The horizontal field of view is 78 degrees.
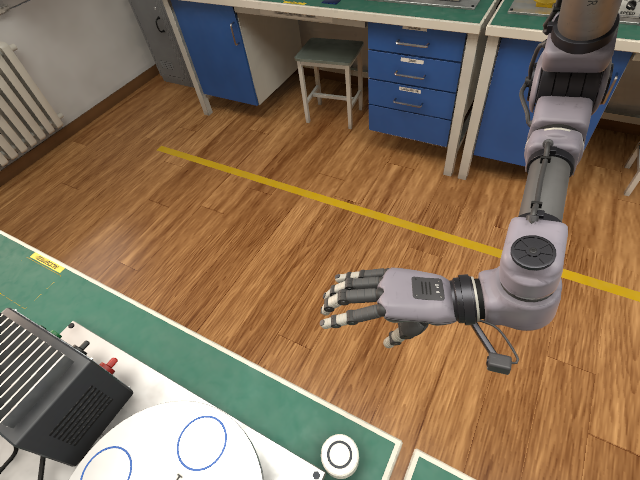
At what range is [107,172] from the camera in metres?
2.55

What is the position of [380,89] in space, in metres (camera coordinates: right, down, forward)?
(0.310, -0.772, 2.043)

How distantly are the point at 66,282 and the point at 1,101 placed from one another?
2.11m

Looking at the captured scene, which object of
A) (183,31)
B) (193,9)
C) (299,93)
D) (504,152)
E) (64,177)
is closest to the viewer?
(504,152)

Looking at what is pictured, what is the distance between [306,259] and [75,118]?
216.0 cm

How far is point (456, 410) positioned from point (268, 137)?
1.93 metres

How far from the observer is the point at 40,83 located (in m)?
2.60

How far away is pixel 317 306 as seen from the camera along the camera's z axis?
1.77 meters

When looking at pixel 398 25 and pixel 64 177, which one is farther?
pixel 64 177

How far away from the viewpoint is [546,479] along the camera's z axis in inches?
50.33

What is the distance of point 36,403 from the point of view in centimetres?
58.9

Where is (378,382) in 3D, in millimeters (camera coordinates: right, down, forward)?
(225, 547, 1529)

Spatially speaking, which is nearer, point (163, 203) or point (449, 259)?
point (449, 259)

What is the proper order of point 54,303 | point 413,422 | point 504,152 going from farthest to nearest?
1. point 504,152
2. point 413,422
3. point 54,303

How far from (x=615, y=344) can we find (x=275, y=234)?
152.9 centimetres

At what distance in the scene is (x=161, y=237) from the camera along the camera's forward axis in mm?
2138

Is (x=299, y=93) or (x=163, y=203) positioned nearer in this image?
(x=163, y=203)

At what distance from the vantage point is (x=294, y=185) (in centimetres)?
229.3

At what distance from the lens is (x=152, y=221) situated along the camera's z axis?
2.22m

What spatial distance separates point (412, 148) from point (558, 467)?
5.606 feet

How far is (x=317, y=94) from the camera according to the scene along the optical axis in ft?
8.56

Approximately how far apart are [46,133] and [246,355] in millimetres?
2166

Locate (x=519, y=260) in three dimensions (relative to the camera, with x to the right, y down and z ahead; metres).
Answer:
(0.216, 0.022, 0.431)
